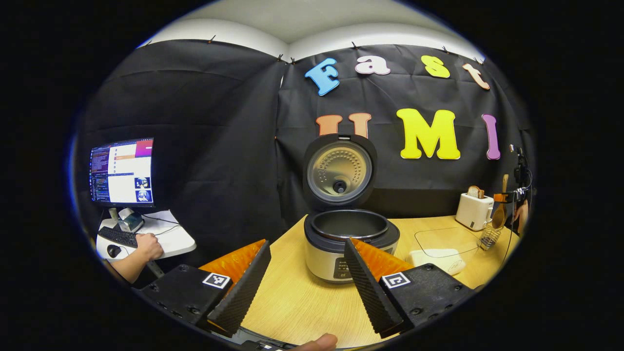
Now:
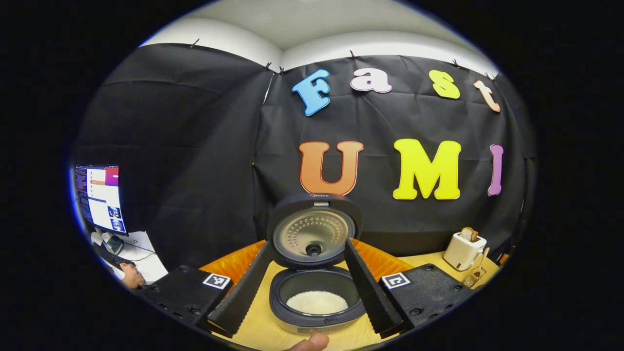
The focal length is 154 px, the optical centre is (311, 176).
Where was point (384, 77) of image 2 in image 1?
[383, 62]
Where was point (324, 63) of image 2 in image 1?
[331, 53]
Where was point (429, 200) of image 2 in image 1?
[433, 159]
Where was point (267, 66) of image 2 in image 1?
[279, 57]
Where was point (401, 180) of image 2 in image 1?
[406, 142]
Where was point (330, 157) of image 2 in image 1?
[343, 126]
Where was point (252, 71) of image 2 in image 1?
[267, 61]
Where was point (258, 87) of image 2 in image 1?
[274, 74]
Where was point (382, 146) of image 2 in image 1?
[387, 115]
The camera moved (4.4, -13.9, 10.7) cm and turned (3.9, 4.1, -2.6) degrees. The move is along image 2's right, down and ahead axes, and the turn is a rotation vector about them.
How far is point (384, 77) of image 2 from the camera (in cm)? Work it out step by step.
Match in image 1: (383, 62)
Lens distortion: too large to triangulate
Estimated depth ≈ 58.2 cm
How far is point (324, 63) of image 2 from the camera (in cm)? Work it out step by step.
Match in image 1: (331, 53)
Lens distortion: too large to triangulate
Estimated depth ≈ 73.6 cm
